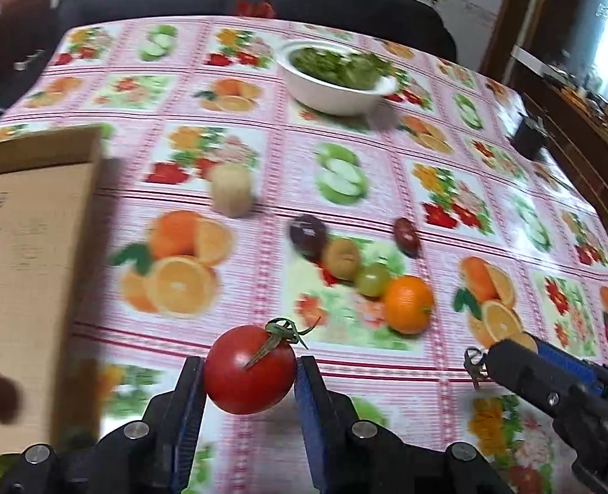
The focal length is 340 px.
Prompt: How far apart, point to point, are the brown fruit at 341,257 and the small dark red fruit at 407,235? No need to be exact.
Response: 7 cm.

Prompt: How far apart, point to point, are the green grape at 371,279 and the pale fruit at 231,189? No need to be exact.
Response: 11 cm.

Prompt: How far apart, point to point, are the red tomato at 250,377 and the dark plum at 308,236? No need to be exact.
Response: 13 cm.

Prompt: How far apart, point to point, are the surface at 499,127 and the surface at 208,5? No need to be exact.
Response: 120 cm.

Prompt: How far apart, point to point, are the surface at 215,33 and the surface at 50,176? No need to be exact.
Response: 33 cm.

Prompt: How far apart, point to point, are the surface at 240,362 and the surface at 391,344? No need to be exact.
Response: 13 cm.

